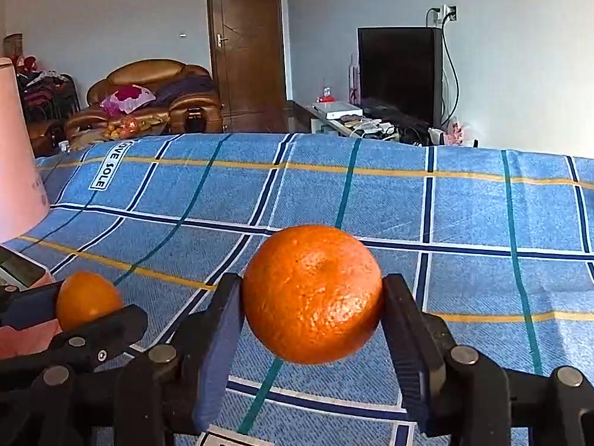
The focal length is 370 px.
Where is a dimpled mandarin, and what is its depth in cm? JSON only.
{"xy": [313, 281], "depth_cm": 10.3}
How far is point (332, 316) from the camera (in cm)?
9.9
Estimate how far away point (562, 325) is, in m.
0.192
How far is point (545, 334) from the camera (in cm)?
18.9
